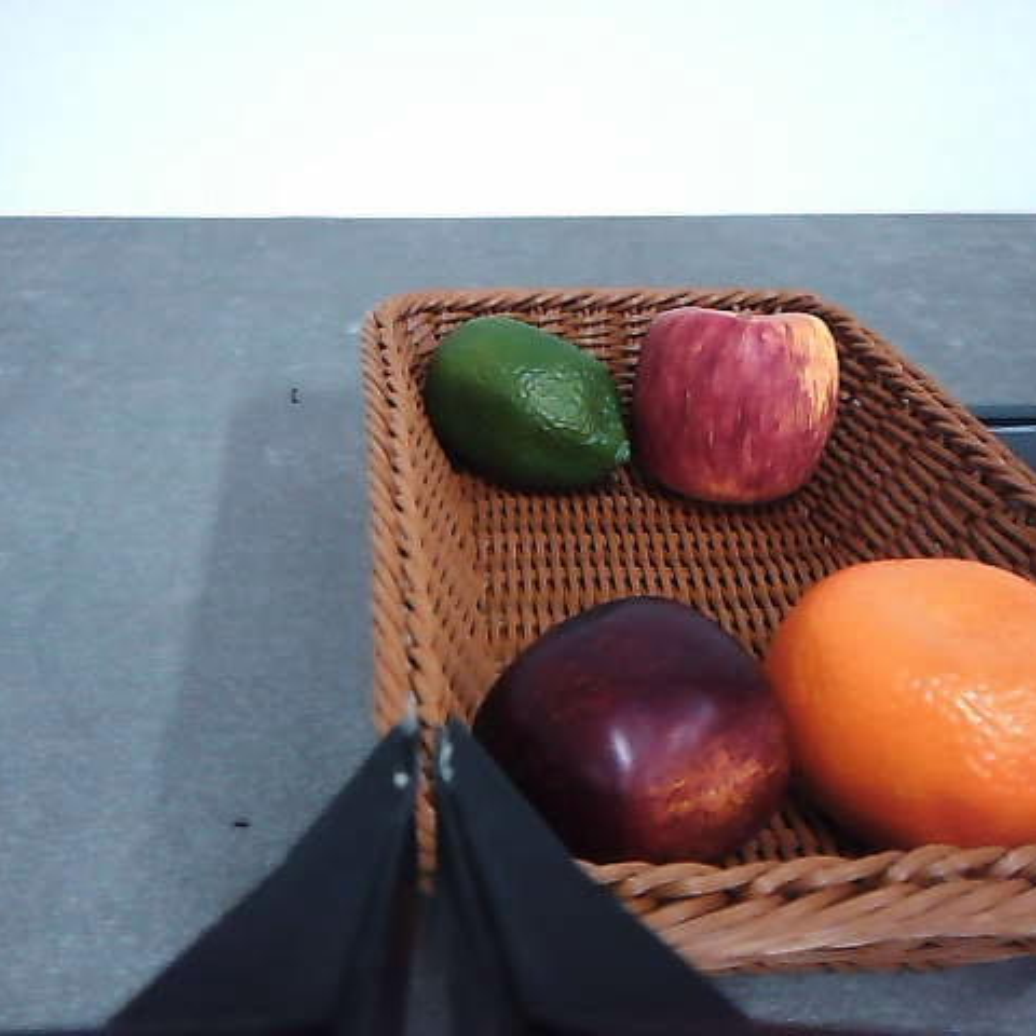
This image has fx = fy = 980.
Scanning the photo bottom row first and moving up, which gets encountered earlier, the dark red apple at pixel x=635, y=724 or the green fruit at pixel x=521, y=404?

the dark red apple

In a coordinate system for this image where y increases upward, would the green fruit at pixel x=521, y=404 get a higher y value than the dark red apple?

yes

